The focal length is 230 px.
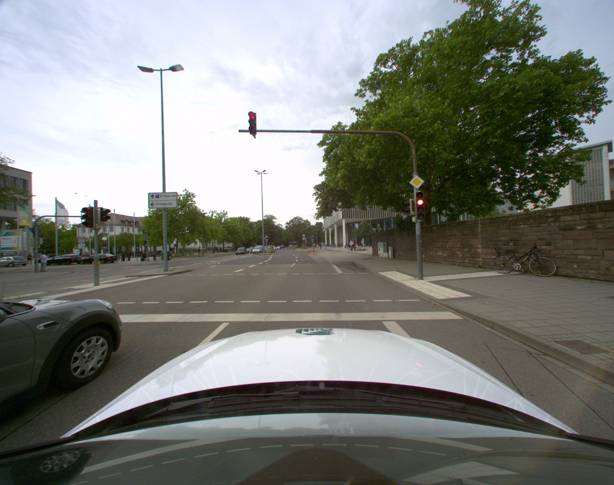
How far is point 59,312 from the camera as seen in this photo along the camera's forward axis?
899 centimetres

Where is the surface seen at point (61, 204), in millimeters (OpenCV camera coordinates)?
(-38462, -5602, 35334)

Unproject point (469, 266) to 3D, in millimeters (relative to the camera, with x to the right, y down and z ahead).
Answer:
(7594, 1201, 11053)

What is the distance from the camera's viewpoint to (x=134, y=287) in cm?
849

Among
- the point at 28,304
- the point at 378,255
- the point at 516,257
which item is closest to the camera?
the point at 28,304

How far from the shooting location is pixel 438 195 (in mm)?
15497

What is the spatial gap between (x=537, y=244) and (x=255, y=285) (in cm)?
1022

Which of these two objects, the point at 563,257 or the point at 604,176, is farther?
the point at 604,176

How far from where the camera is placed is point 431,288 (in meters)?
7.34

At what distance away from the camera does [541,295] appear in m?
5.44

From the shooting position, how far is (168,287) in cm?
852

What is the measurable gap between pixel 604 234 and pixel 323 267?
11.5 meters

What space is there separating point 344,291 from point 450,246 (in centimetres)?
848

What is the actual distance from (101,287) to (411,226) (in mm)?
16913

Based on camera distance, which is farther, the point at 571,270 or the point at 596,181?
the point at 596,181

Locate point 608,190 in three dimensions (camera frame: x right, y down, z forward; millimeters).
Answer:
(38163, -6430, 29501)

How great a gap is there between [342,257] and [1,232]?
221 feet

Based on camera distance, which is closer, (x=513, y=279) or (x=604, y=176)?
(x=513, y=279)

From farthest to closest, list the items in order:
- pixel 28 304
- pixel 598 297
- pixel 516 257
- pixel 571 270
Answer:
1. pixel 516 257
2. pixel 571 270
3. pixel 598 297
4. pixel 28 304

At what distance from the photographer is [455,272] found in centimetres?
975

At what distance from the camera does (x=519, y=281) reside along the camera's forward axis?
7119 mm

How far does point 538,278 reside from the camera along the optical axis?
7.43 m

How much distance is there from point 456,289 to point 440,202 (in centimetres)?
1016
